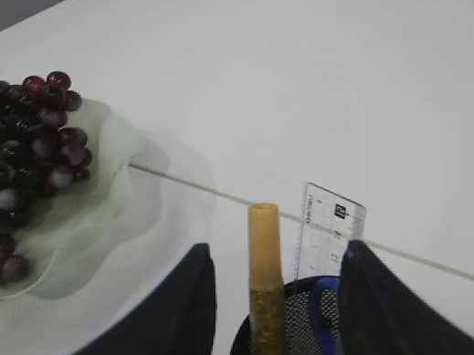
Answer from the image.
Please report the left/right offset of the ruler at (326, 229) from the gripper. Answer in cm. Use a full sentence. In the left-right direction, the ruler at (326, 229) is displaced from the claw by 2.3 centimeters to the right.
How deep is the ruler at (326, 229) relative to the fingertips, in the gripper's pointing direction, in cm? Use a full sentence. To be level with the ruler at (326, 229), the gripper must still advance 5.9 centimeters.
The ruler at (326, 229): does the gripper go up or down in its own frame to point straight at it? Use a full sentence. In the gripper frame, the vertical direction toward the ruler at (326, 229) is down.
